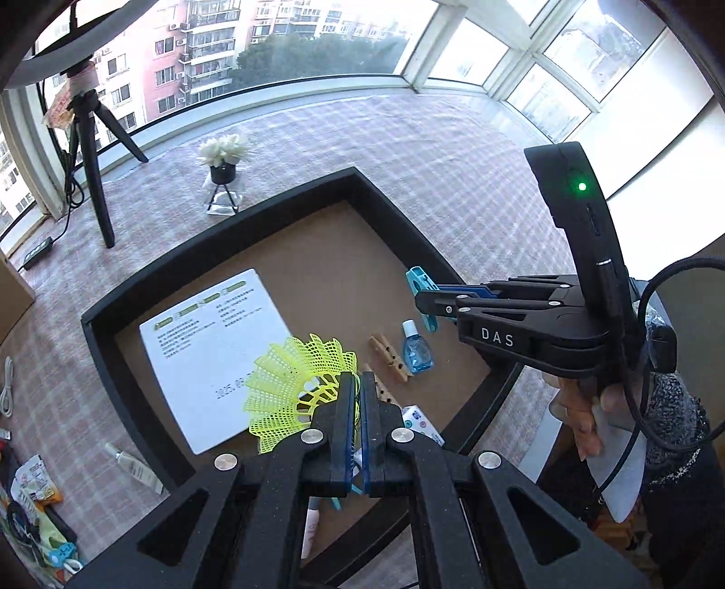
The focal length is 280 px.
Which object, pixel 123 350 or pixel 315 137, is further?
pixel 315 137

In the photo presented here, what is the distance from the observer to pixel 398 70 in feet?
1.89

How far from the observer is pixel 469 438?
23.6 cm

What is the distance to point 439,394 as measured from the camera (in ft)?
0.94

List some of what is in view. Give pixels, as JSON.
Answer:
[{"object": "yellow shuttlecock", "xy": [290, 385]}]

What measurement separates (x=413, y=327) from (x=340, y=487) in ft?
0.78

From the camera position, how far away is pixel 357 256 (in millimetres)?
320

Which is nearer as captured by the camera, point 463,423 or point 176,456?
point 176,456

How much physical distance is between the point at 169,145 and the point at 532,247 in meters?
0.67

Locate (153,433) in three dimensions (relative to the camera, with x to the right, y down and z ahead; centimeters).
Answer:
(-16.3, 10.1, 15.9)

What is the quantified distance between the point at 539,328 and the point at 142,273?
0.947 feet

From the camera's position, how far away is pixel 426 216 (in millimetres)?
395

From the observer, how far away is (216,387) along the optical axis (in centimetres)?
18.5

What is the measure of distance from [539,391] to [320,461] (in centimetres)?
40.0

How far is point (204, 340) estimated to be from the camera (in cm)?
19.5

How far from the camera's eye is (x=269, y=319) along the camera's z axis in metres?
0.22

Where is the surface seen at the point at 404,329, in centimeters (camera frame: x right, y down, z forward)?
(4.9, 2.6, 30.3)
